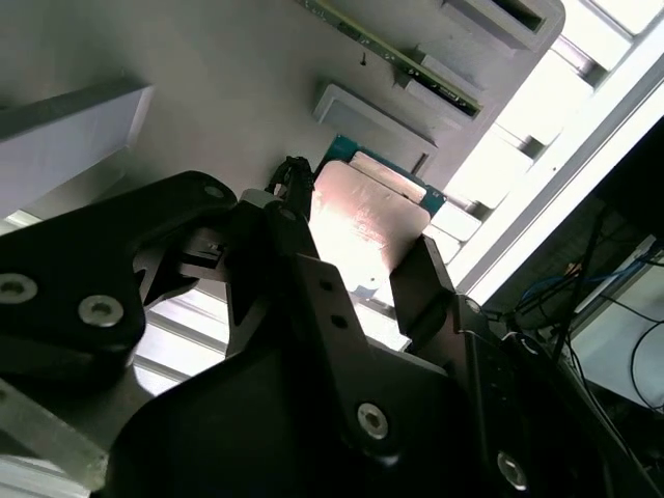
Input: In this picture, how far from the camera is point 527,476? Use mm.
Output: Point 527,476 sits 68 mm from the camera.
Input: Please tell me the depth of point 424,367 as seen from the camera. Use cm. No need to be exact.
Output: In this image, the depth of point 424,367 is roughly 9 cm.
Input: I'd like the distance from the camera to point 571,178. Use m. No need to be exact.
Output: Point 571,178 has a depth from the camera of 0.21 m.
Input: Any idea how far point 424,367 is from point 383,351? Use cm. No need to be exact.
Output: Point 424,367 and point 383,351 are 1 cm apart.
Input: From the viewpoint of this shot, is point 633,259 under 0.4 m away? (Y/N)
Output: N.
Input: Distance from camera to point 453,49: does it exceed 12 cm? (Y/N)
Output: Y.
